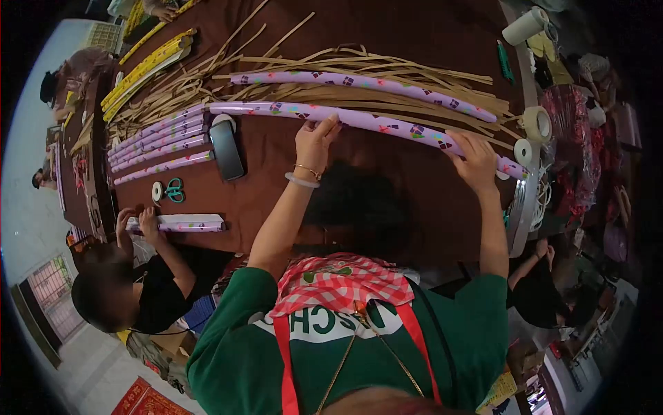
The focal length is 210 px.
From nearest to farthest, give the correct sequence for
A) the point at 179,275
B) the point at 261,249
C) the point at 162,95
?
1. the point at 261,249
2. the point at 162,95
3. the point at 179,275

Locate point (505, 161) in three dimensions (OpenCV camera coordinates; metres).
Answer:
(0.351, -0.098, 0.292)

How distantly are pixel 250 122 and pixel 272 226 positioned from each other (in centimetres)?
32.9

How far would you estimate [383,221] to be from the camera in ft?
1.895

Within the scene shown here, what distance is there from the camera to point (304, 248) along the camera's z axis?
0.594 meters

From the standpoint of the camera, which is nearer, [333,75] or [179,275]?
[333,75]

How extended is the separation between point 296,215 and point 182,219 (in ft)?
1.707

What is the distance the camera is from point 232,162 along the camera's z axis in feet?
1.779

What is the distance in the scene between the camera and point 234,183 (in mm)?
571

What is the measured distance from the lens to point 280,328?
0.701 ft

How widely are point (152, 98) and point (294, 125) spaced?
2.002 feet

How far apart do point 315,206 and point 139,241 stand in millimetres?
2863

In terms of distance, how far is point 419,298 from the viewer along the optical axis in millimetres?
250

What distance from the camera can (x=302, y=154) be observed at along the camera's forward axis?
0.358 m

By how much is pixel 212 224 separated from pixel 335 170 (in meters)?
0.411

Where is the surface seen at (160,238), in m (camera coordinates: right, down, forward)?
(-0.657, 0.106, 0.652)

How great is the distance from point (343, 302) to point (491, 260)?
1.008ft

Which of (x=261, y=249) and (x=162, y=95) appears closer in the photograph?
(x=261, y=249)

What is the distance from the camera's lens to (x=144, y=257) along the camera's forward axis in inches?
71.78

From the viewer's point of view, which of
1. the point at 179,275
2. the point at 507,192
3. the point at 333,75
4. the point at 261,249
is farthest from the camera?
the point at 179,275

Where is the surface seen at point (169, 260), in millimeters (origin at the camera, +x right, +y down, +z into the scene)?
(-617, 196, 659)

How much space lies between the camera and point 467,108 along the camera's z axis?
1.281ft

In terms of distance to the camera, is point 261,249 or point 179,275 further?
point 179,275
